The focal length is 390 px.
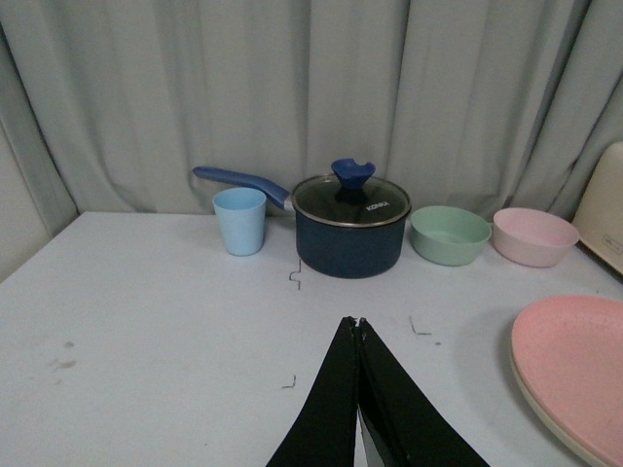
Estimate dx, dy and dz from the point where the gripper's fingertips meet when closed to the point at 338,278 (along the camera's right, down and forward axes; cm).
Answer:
(2.9, 3.5, 44.8)

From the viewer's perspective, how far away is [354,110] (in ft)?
1.822

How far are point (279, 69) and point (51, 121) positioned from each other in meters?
0.352

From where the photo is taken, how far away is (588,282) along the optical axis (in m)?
0.553

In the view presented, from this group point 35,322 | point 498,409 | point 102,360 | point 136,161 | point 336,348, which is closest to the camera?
point 336,348

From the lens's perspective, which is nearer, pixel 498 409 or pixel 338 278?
pixel 498 409

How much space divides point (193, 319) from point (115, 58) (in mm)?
372

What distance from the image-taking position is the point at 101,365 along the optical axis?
0.414m

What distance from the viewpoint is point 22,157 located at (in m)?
0.557

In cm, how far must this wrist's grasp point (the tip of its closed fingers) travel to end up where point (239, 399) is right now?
32.0

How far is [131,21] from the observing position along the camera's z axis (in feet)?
1.631

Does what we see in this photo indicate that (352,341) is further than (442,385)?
No

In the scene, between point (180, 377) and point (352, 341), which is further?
point (180, 377)

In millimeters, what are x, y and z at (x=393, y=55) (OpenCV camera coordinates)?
(109, -242, 510)

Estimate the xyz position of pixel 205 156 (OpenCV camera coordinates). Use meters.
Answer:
(-0.166, -0.131, 0.611)

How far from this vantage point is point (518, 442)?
0.345 meters

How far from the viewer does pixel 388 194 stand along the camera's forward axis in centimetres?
55.7

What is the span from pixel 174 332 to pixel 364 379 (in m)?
0.423

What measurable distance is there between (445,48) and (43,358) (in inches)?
23.85

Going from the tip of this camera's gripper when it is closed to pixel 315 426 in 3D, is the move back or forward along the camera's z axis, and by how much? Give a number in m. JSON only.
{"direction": "back", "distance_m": 0.037}

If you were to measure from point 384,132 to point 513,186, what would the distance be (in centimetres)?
24.4

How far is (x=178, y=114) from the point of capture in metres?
0.570

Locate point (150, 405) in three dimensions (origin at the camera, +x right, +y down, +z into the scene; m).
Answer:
(-0.156, 0.161, 0.374)

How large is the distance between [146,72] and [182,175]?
16.1 centimetres

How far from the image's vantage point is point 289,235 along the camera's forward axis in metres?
0.643

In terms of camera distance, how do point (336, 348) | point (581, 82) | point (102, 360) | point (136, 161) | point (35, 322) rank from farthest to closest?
1. point (136, 161)
2. point (581, 82)
3. point (35, 322)
4. point (102, 360)
5. point (336, 348)

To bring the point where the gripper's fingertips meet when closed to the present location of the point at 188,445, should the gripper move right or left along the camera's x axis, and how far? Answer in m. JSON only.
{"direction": "left", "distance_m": 0.118}
